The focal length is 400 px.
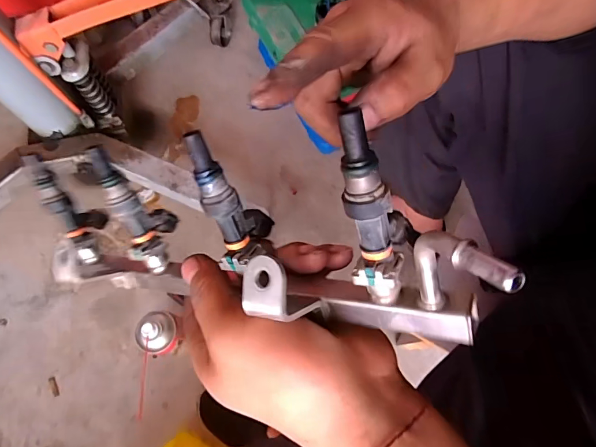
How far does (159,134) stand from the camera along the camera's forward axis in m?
0.925

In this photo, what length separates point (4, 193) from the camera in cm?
73.8

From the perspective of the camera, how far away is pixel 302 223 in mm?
812

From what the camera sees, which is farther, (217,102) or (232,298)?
(217,102)

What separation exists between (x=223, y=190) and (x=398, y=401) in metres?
0.126

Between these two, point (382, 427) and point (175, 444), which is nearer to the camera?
point (382, 427)

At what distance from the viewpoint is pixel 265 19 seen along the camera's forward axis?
2.490 ft

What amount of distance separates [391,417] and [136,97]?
914 millimetres

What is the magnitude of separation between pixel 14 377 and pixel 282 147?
27.64 inches

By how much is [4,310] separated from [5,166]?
0.280 m

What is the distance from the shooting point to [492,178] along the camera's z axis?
0.451 m

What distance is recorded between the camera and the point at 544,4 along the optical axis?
0.294 meters

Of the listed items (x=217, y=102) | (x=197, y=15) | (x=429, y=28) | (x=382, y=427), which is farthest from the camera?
(x=217, y=102)

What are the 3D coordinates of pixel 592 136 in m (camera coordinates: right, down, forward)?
(0.312, -0.093, 0.421)

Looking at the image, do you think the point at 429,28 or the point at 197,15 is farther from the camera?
the point at 197,15

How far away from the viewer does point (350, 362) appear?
0.588 feet

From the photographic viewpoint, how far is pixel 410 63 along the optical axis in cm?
21.1

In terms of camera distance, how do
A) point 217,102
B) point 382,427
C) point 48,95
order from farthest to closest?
point 217,102, point 48,95, point 382,427

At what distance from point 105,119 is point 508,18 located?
709 mm

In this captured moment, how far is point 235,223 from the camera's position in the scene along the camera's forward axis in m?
0.198

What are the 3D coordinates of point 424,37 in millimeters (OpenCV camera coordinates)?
(69, -102, 217)

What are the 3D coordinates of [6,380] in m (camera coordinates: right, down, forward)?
(-0.532, 0.286, 0.726)

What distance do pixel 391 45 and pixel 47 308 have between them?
82.0 cm
